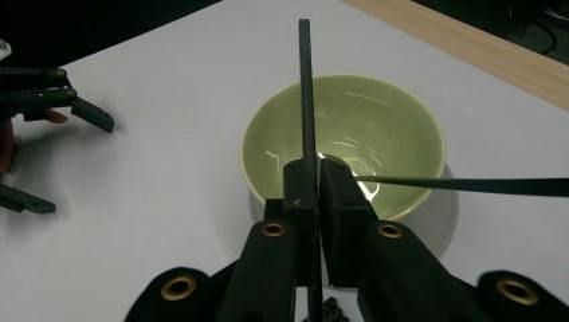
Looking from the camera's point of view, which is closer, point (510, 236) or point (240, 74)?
point (510, 236)

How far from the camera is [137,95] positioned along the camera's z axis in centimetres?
34.4

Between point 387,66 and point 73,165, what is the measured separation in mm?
346

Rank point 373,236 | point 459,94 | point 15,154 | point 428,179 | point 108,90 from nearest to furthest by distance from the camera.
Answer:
point 373,236
point 428,179
point 459,94
point 15,154
point 108,90

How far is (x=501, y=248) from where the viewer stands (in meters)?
0.196

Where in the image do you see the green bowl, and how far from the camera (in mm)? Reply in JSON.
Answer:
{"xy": [408, 126], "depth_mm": 200}

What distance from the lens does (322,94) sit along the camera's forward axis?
0.223m

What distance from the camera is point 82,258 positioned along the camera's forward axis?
229 millimetres

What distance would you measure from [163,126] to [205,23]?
20.6cm

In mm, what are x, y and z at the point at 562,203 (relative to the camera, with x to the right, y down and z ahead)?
(202, 31, 210)

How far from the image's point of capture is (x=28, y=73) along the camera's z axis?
0.863 ft

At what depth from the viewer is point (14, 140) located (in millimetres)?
302

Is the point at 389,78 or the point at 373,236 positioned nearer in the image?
the point at 373,236

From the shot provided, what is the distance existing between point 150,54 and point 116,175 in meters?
0.199

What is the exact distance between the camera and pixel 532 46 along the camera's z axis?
1302mm

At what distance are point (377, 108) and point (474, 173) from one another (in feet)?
0.321

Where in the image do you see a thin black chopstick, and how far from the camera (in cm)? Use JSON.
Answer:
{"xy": [306, 94], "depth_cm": 12.0}

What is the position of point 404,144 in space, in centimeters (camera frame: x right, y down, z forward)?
(8.5, -1.2, 20.5)

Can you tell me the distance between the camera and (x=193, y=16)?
1.455ft
